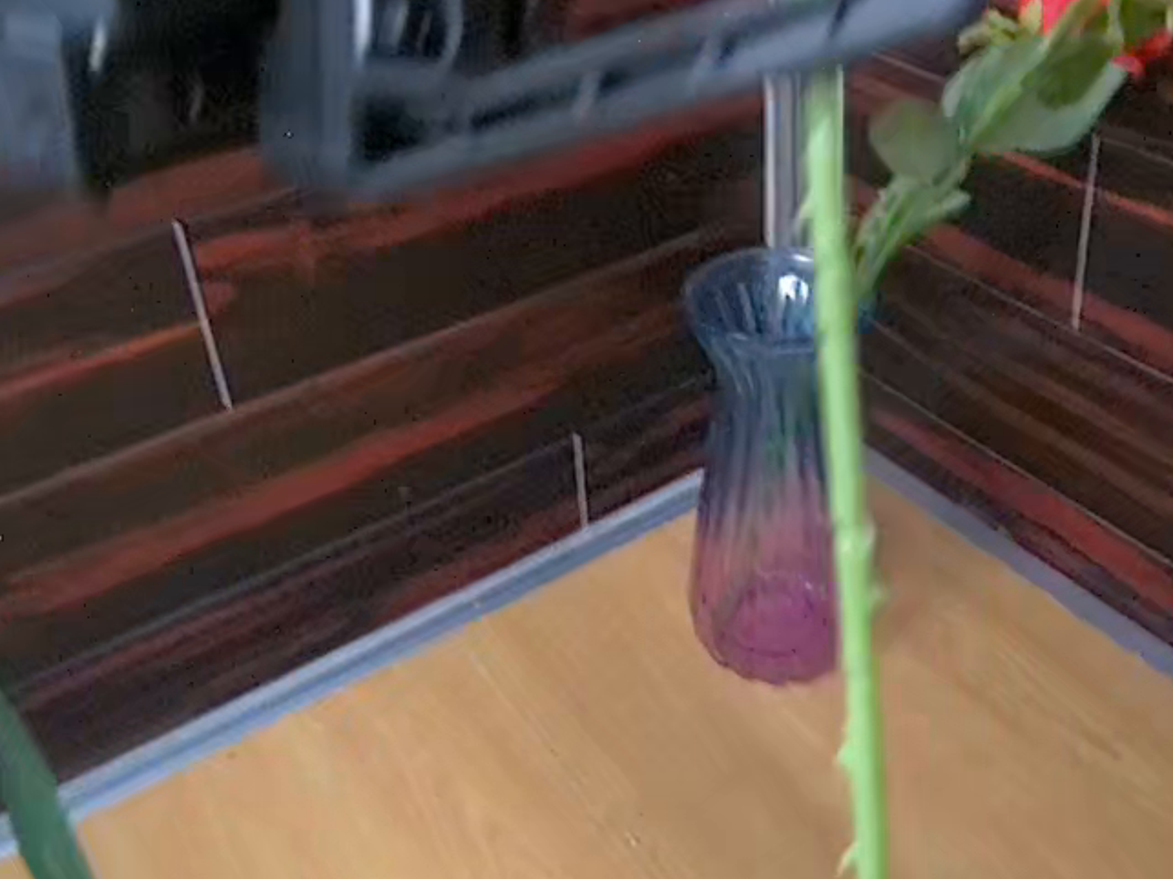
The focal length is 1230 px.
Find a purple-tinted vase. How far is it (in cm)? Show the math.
Location: (732, 323)
Opposite edges: (754, 250), (765, 681)
Apparent size = √((765 - 754)² + (681 - 250)²) = 431 px
Actual size ≈ 23.5 cm
Depth = focal length × actual size / apparent size = 1230 × 23.5 / 431 = 67.1 cm
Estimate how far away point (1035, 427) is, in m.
0.768
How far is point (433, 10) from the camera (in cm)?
14.2
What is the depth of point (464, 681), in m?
0.750
